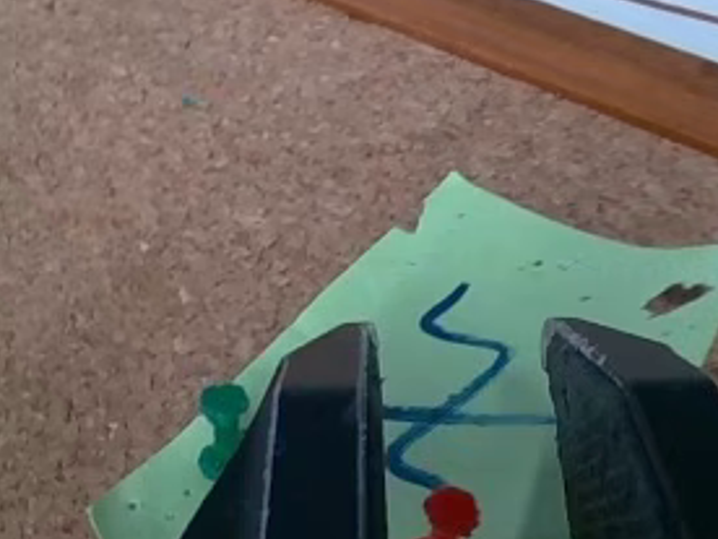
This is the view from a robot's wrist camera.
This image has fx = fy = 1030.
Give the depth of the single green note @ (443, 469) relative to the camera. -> about 12.4 cm
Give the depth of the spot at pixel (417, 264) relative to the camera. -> about 14.8 cm
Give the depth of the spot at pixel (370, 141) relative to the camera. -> about 16.6 cm
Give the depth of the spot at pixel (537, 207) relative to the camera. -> about 15.3 cm
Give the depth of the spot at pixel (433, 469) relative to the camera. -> about 12.4 cm
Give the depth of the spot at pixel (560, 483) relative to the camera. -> about 12.2 cm
